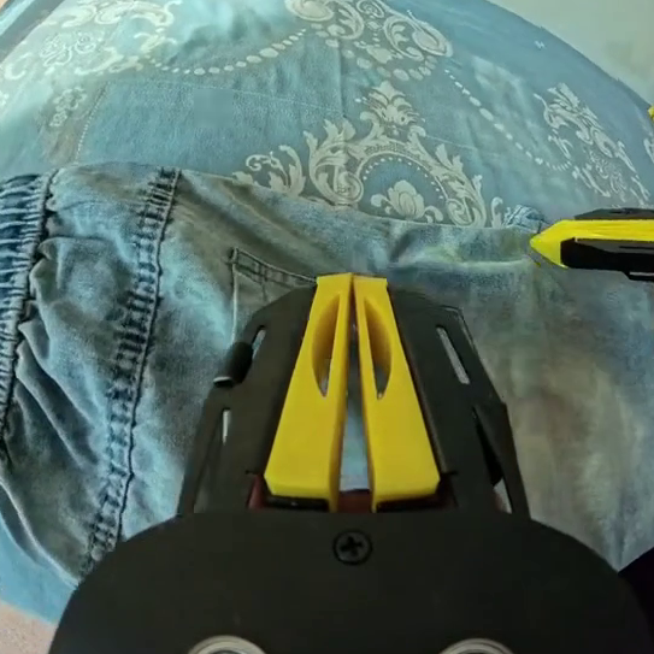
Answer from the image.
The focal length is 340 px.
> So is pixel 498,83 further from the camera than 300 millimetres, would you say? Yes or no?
Yes.
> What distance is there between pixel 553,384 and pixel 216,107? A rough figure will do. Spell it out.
Four hundred fifty-three millimetres.
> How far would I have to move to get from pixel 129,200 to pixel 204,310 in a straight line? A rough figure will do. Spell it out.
Ninety-one millimetres.
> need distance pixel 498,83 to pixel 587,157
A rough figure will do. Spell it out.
Two hundred eight millimetres.
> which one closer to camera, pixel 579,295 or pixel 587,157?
Pixel 579,295.
